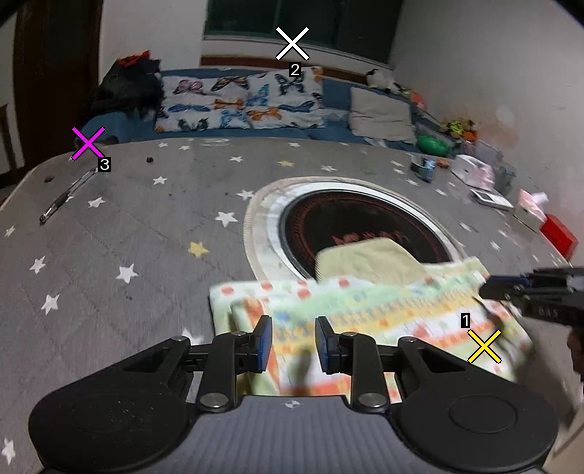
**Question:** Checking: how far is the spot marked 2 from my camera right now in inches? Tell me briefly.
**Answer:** Its depth is about 78.0 inches.

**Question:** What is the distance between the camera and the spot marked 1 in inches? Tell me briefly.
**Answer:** Roughly 8.0 inches.

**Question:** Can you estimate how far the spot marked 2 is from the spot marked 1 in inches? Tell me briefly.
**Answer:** It's about 108.3 inches.

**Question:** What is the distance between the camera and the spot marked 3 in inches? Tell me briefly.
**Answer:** It's roughly 36.2 inches from the lens.

